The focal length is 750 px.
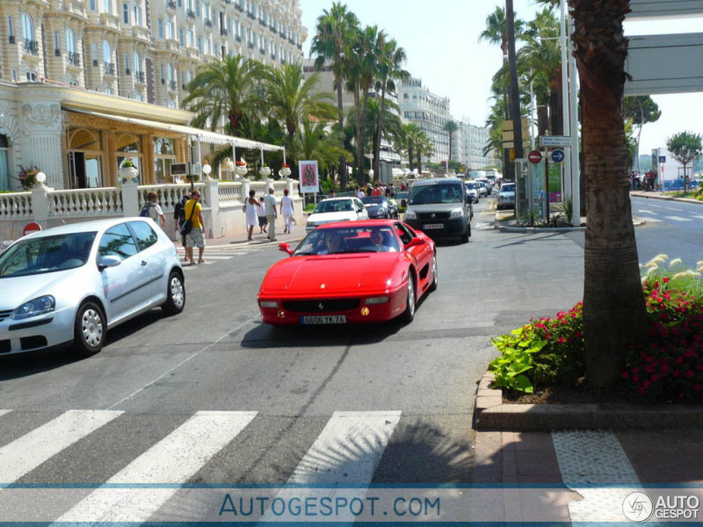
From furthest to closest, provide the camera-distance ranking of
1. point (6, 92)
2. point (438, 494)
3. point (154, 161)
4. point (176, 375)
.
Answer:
point (154, 161) → point (6, 92) → point (176, 375) → point (438, 494)

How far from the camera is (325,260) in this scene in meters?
9.90

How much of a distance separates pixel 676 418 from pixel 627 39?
2860 mm

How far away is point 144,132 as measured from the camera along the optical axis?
1512 inches

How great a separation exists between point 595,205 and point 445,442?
214 cm

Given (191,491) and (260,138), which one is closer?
(191,491)

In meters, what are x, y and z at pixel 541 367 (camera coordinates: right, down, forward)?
(1.51, 0.83, 5.98)

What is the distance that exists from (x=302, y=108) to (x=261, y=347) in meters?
41.7

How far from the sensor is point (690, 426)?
5184 mm

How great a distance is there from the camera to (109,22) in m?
45.2

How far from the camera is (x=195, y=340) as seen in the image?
959cm

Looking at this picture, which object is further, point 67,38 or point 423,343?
point 67,38

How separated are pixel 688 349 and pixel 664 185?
74.9m

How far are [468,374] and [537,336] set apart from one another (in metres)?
0.87

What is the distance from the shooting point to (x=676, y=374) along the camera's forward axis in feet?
17.6

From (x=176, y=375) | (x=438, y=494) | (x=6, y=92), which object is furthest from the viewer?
(x=6, y=92)

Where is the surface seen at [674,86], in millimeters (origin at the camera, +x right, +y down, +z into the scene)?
(4933, -2708, 11516)

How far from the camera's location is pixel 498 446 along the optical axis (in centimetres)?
514

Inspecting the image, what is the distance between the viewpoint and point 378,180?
7681cm

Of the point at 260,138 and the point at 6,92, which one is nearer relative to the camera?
the point at 6,92

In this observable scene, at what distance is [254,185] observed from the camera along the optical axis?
1355 inches

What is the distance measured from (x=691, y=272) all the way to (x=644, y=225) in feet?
63.1

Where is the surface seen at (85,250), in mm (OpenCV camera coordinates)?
(-3421, -166, 9703)
